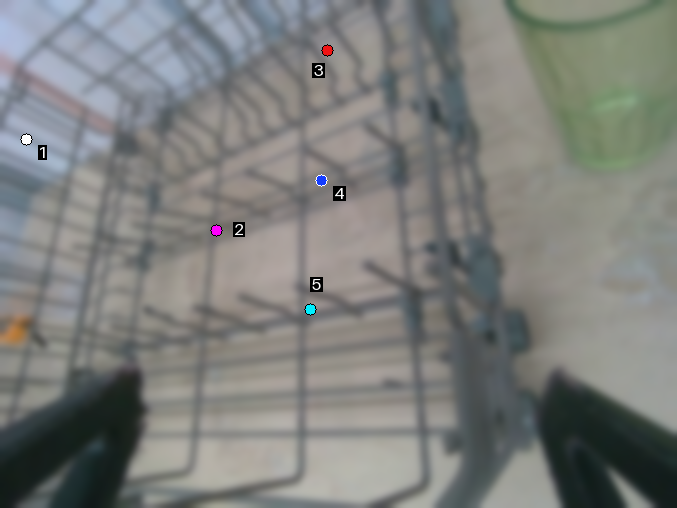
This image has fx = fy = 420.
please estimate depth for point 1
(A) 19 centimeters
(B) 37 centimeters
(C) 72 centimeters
C
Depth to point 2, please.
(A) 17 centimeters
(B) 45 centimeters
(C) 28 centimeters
B
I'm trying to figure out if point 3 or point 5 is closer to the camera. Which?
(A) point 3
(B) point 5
B
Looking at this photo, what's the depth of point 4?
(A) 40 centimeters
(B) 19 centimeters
A
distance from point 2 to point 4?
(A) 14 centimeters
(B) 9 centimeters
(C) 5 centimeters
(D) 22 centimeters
A
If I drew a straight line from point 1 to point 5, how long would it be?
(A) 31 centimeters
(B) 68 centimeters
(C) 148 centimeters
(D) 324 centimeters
B
